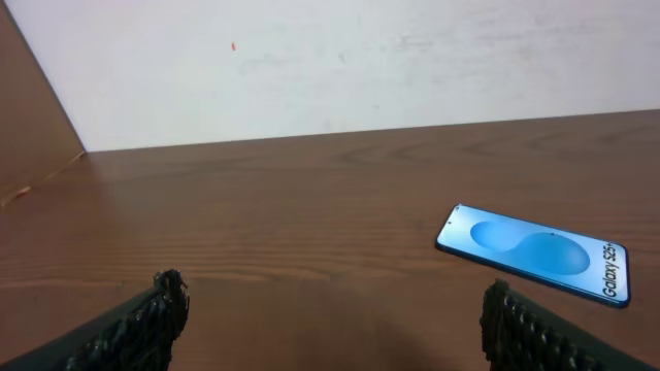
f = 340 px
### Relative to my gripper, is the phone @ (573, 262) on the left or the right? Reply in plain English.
The lateral correction needed for the phone @ (573, 262) is to the right.

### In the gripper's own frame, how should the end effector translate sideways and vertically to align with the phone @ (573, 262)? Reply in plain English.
The in-plane displacement from the gripper axis to the phone @ (573, 262) amounts to 8.4 inches to the right and 4.7 inches down.

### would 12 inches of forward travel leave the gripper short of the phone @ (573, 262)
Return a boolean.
false

